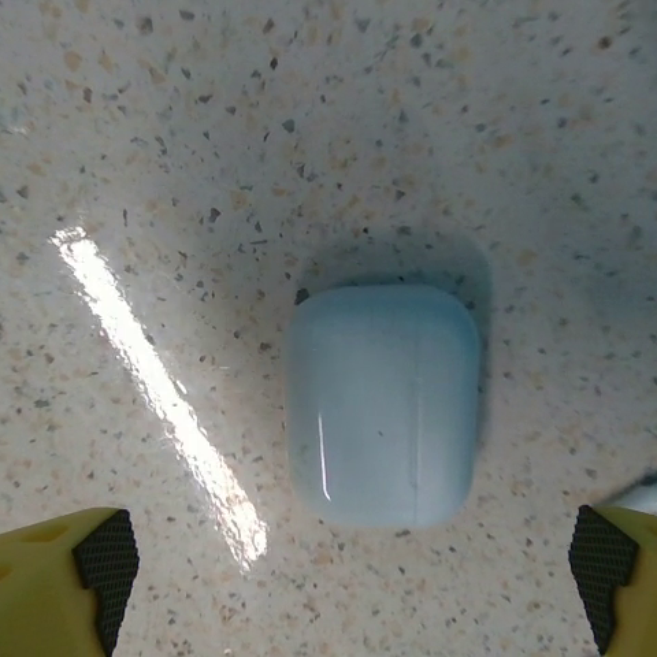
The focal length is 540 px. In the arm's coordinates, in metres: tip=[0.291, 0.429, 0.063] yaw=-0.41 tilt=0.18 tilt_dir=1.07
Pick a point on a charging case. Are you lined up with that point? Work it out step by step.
Charging case: at (383, 404)
Where the gripper would land: (349, 455)
Error right in the picture ≈ 0.008 m
Error up in the picture ≈ 0.012 m
Picture right, in the arm's axes = (cos(yaw), sin(yaw)) = (cos(-0.41), sin(-0.41)) = (0.917, -0.399)
Picture up, in the arm's axes = (-sin(yaw), cos(yaw)) = (0.399, 0.917)
Move = error right · picture right + error up · picture up = 0.008 · (0.917, -0.399) + 0.012 · (0.399, 0.917) = (0.012, 0.008) m
New position = tip + move = (0.291, 0.429) + (0.012, 0.008) = (0.303, 0.437) m
Length of the move = √(0.012² + 0.008²) = 0.014 m
Lined up (within 0.02 m)? 0.014 < 0.02, so yes
